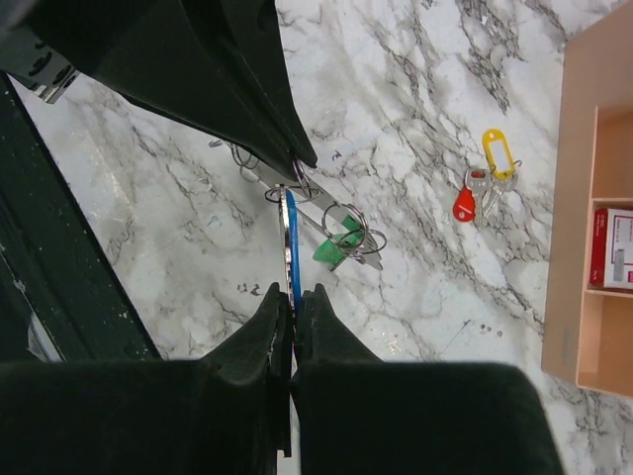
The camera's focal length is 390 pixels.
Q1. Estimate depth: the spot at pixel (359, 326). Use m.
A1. 0.342 meters

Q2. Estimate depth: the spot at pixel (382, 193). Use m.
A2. 0.346 meters

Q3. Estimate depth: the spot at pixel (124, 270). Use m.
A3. 0.313 meters

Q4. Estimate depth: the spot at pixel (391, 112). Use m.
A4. 0.348 meters

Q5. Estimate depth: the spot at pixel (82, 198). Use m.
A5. 0.309 meters

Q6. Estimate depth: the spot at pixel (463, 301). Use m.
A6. 0.357 meters

